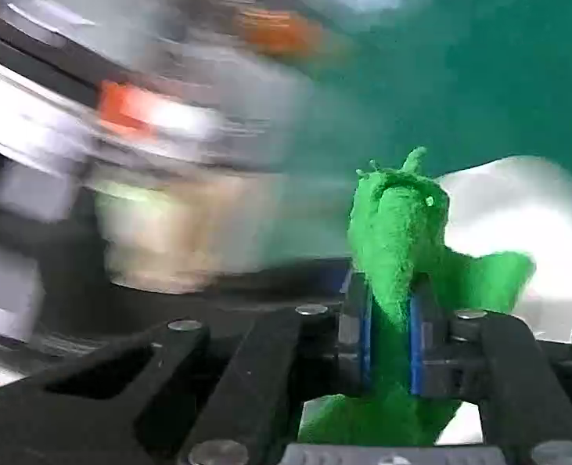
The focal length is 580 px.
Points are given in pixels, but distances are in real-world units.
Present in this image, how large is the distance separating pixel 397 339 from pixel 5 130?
3.424 feet

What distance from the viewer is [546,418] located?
2.47 inches

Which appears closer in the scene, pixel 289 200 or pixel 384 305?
pixel 384 305

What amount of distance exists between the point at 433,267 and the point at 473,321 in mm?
43

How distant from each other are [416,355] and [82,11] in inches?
52.90

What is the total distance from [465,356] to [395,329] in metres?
0.027

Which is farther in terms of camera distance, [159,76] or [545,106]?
[159,76]

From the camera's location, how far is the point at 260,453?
2.41 inches

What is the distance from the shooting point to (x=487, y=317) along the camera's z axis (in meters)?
0.101

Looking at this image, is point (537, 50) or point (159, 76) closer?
point (537, 50)

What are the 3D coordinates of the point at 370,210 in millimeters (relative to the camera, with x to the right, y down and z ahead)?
(22, -6, 153)

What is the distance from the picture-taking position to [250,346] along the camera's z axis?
9.2 centimetres

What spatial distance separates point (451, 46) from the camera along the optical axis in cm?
37.0

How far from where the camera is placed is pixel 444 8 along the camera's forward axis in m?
0.401

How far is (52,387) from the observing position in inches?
2.96

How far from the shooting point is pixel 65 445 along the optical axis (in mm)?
61

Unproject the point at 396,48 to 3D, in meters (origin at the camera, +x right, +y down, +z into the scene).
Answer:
(0.088, -0.148, 0.448)
